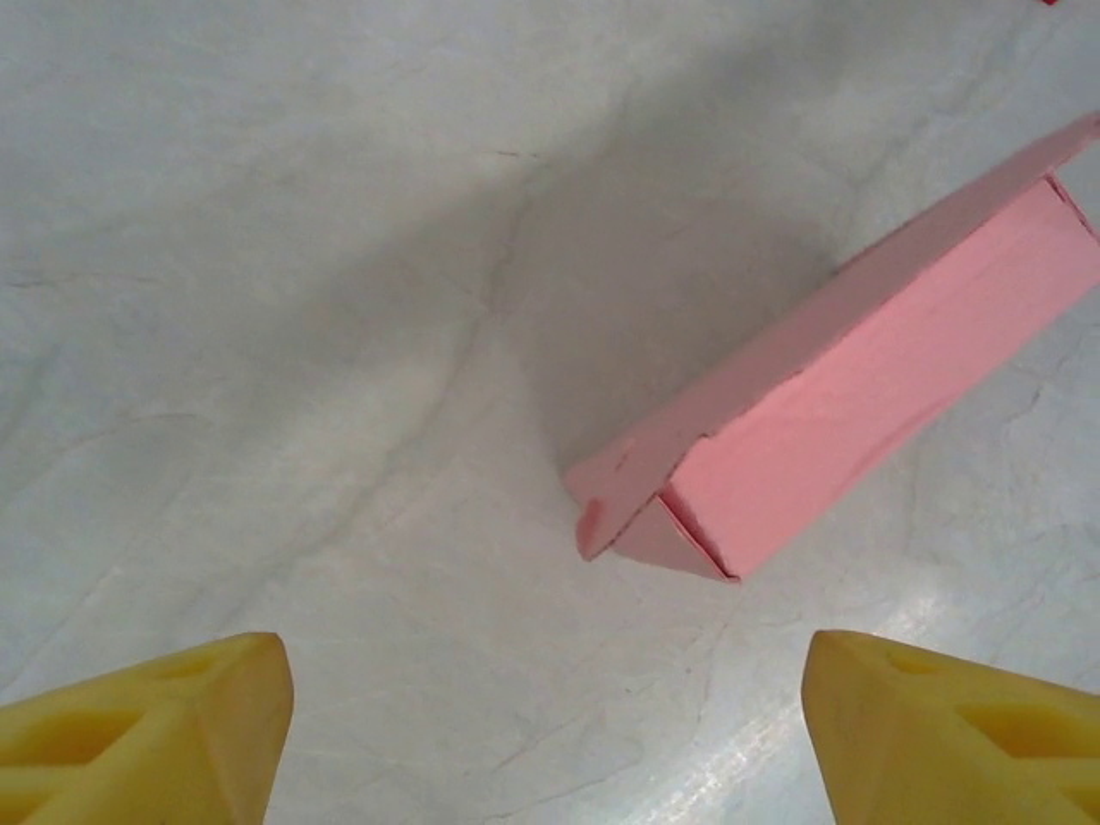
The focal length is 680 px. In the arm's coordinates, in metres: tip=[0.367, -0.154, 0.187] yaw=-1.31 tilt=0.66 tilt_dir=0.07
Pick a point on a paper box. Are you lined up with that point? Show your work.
Paper box: at (860, 370)
Spot straight below the gripper: (482, 592)
Gap right in the image ≈ 0.093 m
Gap up in the image ≈ 0.060 m
Image right, in the arm's axes = (cos(yaw), sin(yaw)) = (cos(-1.31), sin(-1.31)) = (0.258, -0.966)
Image up, in the arm's axes = (-sin(yaw), cos(yaw)) = (0.966, 0.258)
Move = gap right × image right + gap up × image up = 0.093 × (0.258, -0.966) + 0.060 × (0.966, 0.258) = (0.082, -0.074) m
Goal = tip + move = (0.367, -0.154) + (0.082, -0.074) = (0.449, -0.228) m
Length of the move = √(0.082² + (-0.074)²) = 0.110 m
Lined up (within 0.02 m)? 0.110 ≥ 0.02, so no
